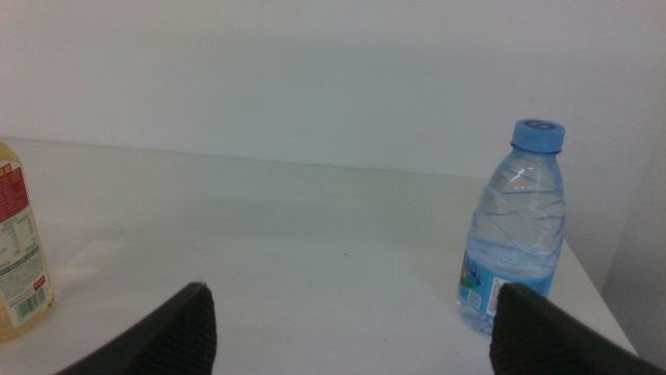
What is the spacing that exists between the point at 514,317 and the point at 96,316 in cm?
34.6

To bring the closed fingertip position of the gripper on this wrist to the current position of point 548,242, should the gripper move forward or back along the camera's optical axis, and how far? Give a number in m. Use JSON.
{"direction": "forward", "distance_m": 0.199}

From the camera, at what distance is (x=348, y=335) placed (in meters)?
0.352

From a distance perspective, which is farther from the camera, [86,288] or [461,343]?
[86,288]

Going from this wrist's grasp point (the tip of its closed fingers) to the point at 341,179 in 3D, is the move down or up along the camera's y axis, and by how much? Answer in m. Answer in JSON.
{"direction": "up", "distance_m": 0.042}

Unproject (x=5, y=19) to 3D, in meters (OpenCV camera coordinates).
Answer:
(-0.433, -0.222, 0.621)

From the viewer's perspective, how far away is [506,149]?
0.617m

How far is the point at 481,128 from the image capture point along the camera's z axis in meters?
0.609

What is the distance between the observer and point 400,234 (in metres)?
0.491

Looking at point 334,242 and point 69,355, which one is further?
point 334,242

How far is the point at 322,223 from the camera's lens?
19.88 inches

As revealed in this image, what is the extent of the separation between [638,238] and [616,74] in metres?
0.215

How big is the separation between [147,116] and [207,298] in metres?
0.607

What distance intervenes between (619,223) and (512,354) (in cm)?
63.9

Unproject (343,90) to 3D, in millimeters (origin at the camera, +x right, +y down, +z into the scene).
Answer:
(14, -126, 607)

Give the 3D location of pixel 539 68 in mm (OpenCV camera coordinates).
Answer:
(248, -143, 568)

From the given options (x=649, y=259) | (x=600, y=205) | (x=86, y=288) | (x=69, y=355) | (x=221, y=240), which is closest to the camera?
(x=69, y=355)

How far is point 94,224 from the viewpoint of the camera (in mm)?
482

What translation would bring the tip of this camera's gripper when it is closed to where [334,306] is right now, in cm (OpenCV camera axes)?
(-0.5, 6.5, 26.3)

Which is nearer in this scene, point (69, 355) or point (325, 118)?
point (69, 355)

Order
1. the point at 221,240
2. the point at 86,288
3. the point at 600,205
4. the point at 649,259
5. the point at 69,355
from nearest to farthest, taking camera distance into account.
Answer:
1. the point at 69,355
2. the point at 86,288
3. the point at 221,240
4. the point at 649,259
5. the point at 600,205

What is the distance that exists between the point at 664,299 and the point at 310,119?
48.1cm

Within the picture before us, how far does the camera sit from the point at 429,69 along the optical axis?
0.583 meters

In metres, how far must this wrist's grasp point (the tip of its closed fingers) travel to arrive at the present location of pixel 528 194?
0.229

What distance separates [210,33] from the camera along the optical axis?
59.5cm

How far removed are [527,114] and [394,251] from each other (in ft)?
0.900

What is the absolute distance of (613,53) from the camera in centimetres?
55.2
